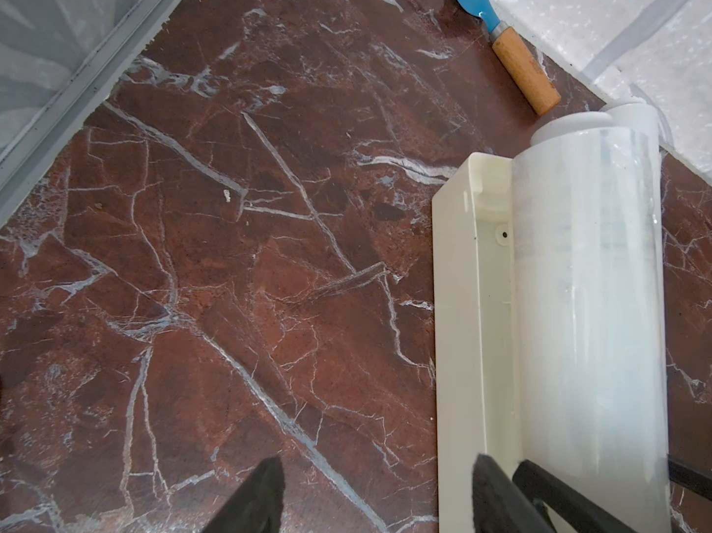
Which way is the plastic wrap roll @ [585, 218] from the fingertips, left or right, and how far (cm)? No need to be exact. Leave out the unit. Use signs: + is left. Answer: -10
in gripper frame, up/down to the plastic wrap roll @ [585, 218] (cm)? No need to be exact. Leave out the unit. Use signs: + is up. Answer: 4
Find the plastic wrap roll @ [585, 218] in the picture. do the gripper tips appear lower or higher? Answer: lower
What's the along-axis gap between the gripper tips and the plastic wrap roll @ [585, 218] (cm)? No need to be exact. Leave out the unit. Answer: 9
